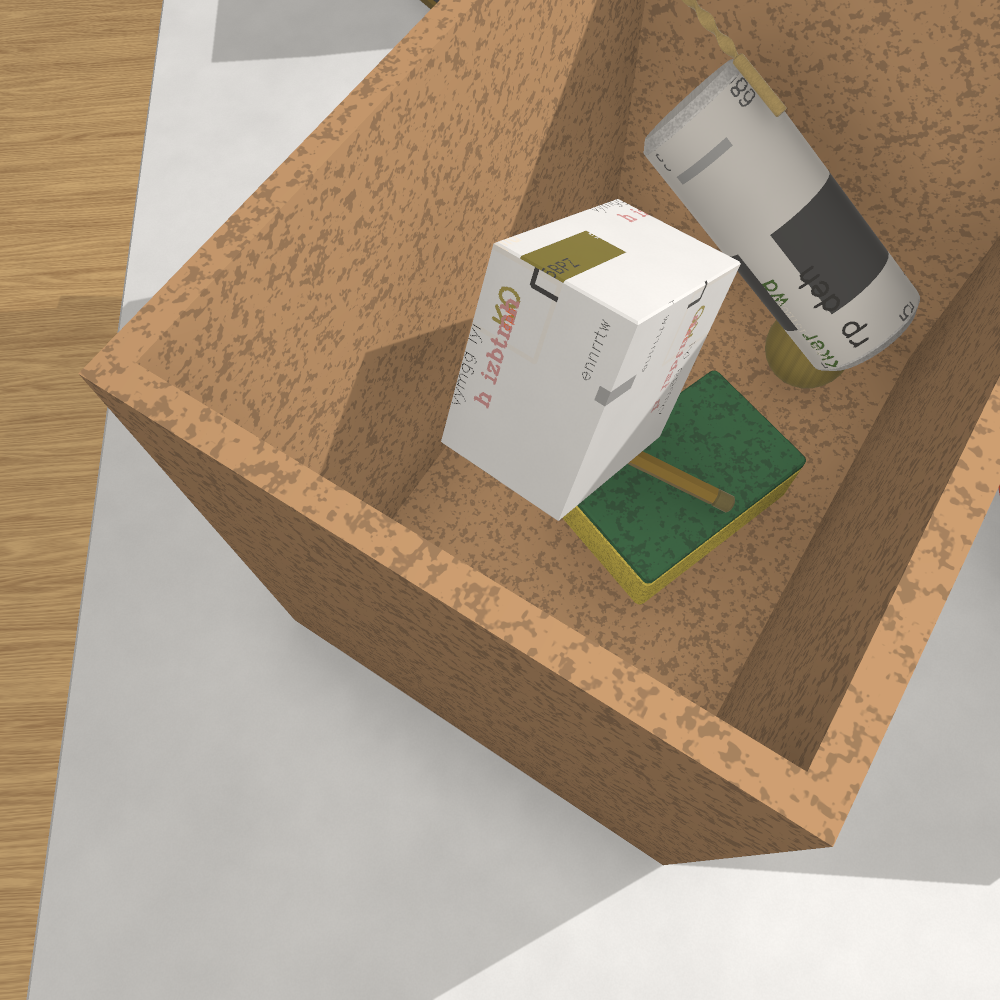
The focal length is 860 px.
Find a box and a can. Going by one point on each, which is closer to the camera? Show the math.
Box: at (581, 349), depth ≈ 28.5 cm
Can: at (782, 222), depth ≈ 35.4 cm
Compare the depths: 28.5 < 35.4
Closer: box
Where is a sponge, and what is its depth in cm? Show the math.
Location: (671, 520)
Opposite edges: (606, 569), (761, 414)
Size in pixels = √((761 - 606)² + (569 - 414)²) = 219 px
Physical size ≈ 10.3 cm
Depth = focal length × physical size / size in pixels = 860 × 10.3 / 219 = 40.4 cm
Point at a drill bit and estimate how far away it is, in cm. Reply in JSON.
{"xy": [739, 61], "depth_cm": 33.7}
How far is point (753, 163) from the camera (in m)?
0.345
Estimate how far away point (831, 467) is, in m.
0.436
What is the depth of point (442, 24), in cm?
26.0
